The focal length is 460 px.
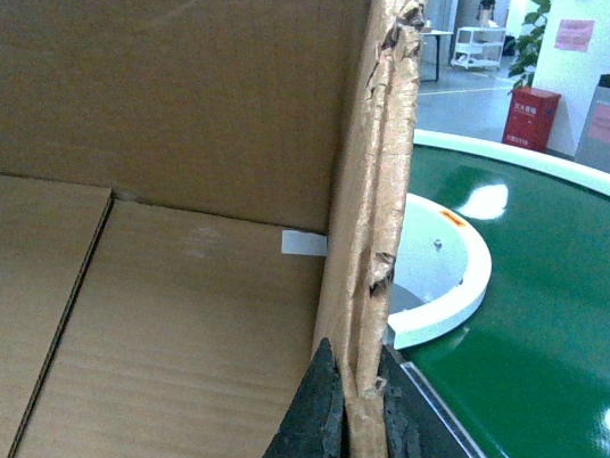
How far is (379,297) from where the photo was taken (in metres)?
0.082

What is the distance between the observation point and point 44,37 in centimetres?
20.1

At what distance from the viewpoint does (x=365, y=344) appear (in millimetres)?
82

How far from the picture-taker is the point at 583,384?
23.23 inches

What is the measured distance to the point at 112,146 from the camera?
272 mm

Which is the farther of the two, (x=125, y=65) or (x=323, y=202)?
(x=323, y=202)

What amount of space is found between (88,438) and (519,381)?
54.1cm

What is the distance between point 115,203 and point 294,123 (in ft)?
0.535

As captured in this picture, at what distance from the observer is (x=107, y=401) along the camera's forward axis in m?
0.254

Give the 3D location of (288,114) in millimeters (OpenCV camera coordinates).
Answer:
(-8, -54, 218)

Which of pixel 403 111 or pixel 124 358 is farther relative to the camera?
pixel 124 358

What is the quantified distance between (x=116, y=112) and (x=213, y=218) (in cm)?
10.1

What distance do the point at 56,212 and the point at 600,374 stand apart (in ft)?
2.217

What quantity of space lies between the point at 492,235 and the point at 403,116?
94.2 centimetres

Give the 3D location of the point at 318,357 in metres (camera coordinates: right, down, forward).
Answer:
(0.002, 0.023, 0.080)

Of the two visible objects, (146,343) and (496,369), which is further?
(496,369)

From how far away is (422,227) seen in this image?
98.6 cm

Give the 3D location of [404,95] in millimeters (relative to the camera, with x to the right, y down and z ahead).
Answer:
(20, -27, 93)

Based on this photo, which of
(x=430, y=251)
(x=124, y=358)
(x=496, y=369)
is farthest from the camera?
(x=430, y=251)

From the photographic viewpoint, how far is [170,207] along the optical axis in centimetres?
32.1

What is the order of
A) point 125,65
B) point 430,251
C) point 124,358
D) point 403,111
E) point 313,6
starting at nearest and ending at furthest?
1. point 403,111
2. point 313,6
3. point 125,65
4. point 124,358
5. point 430,251

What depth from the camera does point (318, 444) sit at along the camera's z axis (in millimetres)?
66

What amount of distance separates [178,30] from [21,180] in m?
0.203
